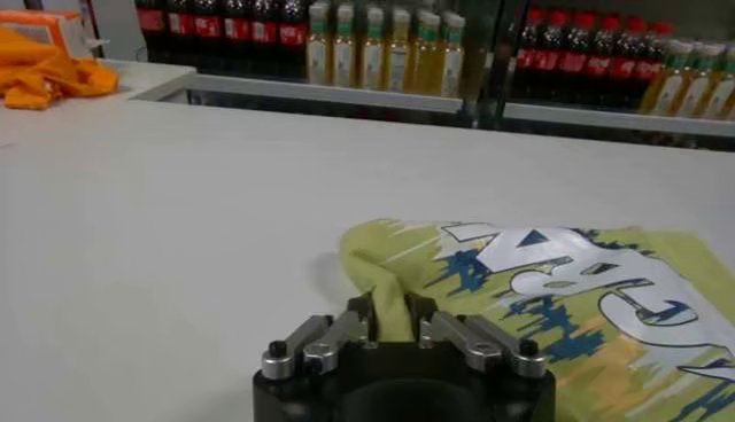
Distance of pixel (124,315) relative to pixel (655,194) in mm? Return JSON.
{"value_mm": 522}
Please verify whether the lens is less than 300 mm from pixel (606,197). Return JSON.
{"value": false}
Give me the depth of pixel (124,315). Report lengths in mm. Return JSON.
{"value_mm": 209}
